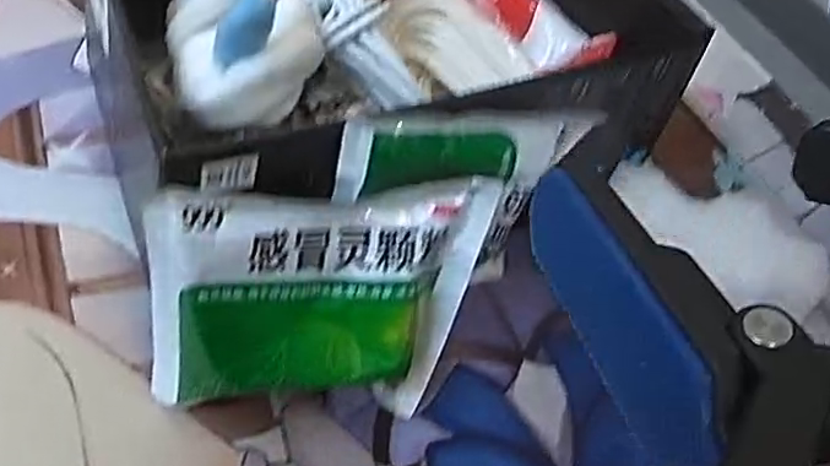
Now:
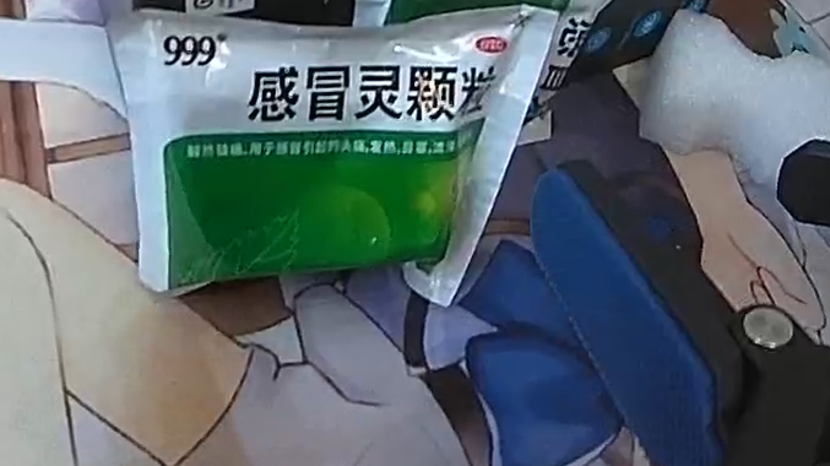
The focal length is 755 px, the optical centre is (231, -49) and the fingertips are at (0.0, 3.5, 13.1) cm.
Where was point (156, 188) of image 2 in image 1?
[171, 324]
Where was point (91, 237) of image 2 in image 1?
[109, 358]
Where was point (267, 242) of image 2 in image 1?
[261, 366]
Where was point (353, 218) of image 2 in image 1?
[331, 348]
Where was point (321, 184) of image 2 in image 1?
[305, 321]
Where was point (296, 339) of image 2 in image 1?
[282, 443]
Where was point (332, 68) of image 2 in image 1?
[316, 231]
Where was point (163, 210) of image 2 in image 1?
[176, 341]
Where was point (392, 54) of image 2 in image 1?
[364, 220]
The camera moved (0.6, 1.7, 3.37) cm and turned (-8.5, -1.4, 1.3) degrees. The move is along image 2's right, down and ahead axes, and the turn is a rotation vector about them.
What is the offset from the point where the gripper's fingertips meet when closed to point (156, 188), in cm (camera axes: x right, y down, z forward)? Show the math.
In image 1: (171, 324)
Lens distortion: large, but it has little effect on this depth
With the camera's turn undone = (171, 324) rotated by (8.5, 1.4, -1.3) degrees = (199, 194)
Shift in x = 199 - 156 = 43 px
Pixels from centre = 199 - 231 = -32 px
Depth = (focal length * move right - pixels from centre * move ahead) / shift = (755 * 0.6 - (-32) * 3.37) / 43 = (453 - (-107.84)) / 43 = 560.84 / 43 = 13.0 cm
Right of the camera = (x - centre x) * depth / focal length = (156 - 231) * 13.0 / 755 = -1.3 cm
Down from the camera = (y - centre y) * depth / focal length = (188 - (-49)) * 13.0 / 755 = 4.1 cm
From the fingertips = (right, down, depth) - fingertips = (-1.3, 4.1, 13.0) - (0.0, 3.5, 13.1) = (-1.3, 0.6, -0.1) cm
Would closing now pinch that exact spot? yes
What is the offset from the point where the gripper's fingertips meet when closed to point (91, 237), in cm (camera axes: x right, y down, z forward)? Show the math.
In image 1: (109, 358)
Lens distortion: too large to triangulate
Estimated depth: about 16.2 cm
Right of the camera: about -3.2 cm
Down from the camera: about 6.5 cm
From the fingertips = (right, down, depth) - fingertips = (-3.2, 6.5, 16.2) - (0.0, 3.5, 13.1) = (-3.2, 3.0, 3.1) cm
Would closing now pinch that exact spot? no
